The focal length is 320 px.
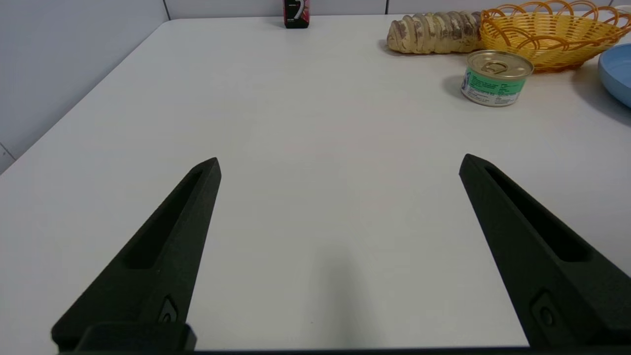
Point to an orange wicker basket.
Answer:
[551,31]

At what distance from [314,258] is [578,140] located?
27.5cm

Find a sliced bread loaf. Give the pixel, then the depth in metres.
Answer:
(433, 33), 0.427 metres

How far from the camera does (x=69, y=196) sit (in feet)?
0.834

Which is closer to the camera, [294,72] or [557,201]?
[557,201]

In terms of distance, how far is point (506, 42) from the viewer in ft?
1.225

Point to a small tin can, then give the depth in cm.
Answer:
[496, 77], 32.2 cm

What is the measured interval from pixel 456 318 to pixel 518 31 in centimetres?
34.4

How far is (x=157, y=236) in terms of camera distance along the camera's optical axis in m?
0.085

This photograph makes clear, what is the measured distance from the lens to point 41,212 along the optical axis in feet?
0.791

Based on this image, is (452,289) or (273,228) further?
(273,228)

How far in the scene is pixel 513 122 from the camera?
320mm

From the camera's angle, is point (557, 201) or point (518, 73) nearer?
point (557, 201)

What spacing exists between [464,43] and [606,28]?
0.564 feet

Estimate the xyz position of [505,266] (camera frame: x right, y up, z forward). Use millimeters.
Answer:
(55, -25, 93)

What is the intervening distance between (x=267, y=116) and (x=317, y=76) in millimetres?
107

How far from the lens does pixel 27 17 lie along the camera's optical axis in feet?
1.039

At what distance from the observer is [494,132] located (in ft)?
1.009

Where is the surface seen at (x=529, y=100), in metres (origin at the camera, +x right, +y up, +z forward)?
(0.233, 0.091, 0.352)

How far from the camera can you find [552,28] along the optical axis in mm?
435
